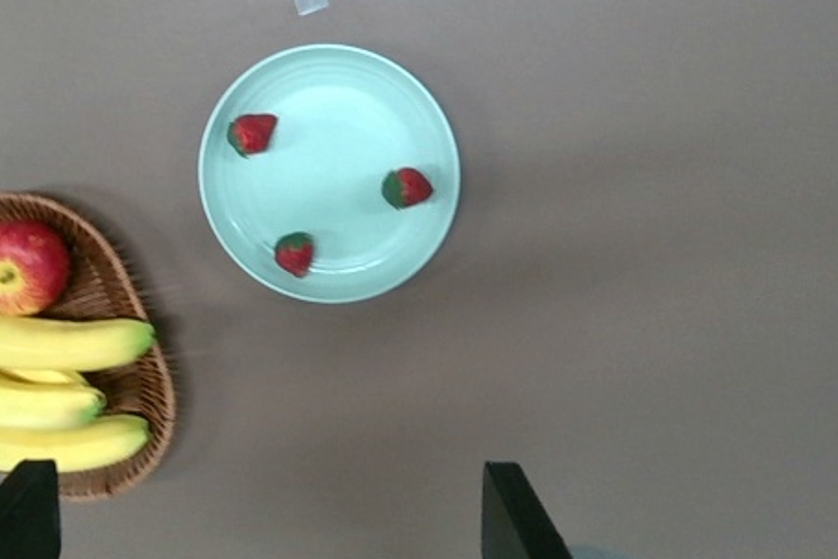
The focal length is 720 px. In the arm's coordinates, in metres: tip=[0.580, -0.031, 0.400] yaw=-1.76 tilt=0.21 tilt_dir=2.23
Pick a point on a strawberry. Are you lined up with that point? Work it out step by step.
Strawberry: pixel (406, 187)
Spot straight below the gripper: (377, 160)
Gap right in the picture ≈ 0.023 m
Gap up in the picture ≈ -0.014 m
Picture right, in the arm's axes = (cos(yaw), sin(yaw)) = (cos(-1.76), sin(-1.76)) = (-0.188, -0.982)
Picture up, in the arm's axes = (-sin(yaw), cos(yaw)) = (0.982, -0.188)
Move = gap right · picture right + gap up · picture up = 0.023 · (-0.188, -0.982) + (-0.014) · (0.982, -0.188) = (-0.018, -0.020) m
Target = tip + move = (0.580, -0.031) + (-0.018, -0.020) = (0.562, -0.051) m
Length of the move = √((-0.018)² + (-0.020)²) = 0.027 m
Lined up (within 0.02 m)? 0.027 ≥ 0.02, so no
